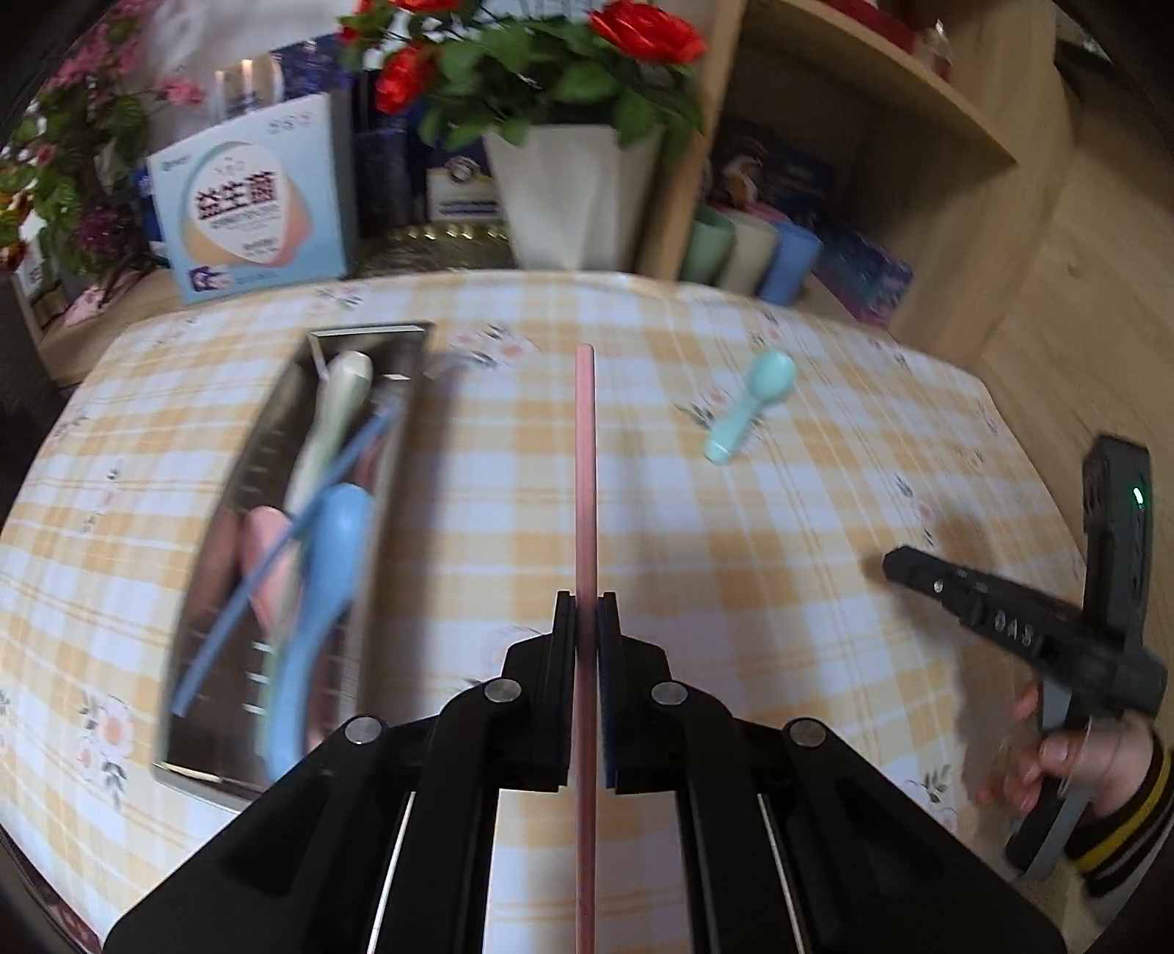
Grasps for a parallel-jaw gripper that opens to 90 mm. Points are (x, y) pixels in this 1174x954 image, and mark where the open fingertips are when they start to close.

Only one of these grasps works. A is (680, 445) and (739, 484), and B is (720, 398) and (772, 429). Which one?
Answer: B

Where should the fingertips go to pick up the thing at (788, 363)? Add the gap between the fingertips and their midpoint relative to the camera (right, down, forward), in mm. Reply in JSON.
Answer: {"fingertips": [[731, 396], [769, 418]], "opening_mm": 33, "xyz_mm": [125, -60, 320]}

